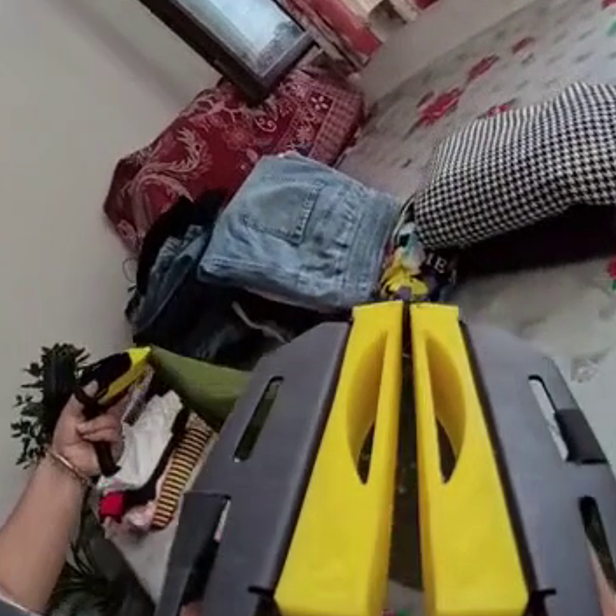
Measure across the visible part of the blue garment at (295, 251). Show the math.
Physical size ≈ 30.0 cm
Edge pixels: (281, 301), (321, 165)
Size in the image = sqrt((321 - 281)^2 + (301 - 165)^2) = 142 px
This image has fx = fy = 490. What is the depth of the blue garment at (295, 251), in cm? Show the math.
Depth = focal length * physical size / size in the image = 490 * 30.0 / 142 = 103.5 cm
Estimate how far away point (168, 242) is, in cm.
122.0
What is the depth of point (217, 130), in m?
1.820
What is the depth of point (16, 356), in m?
1.685
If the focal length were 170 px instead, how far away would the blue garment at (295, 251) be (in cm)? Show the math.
Depth = focal length * physical size / size in the image = 170 * 30.0 / 142 = 35.9 cm
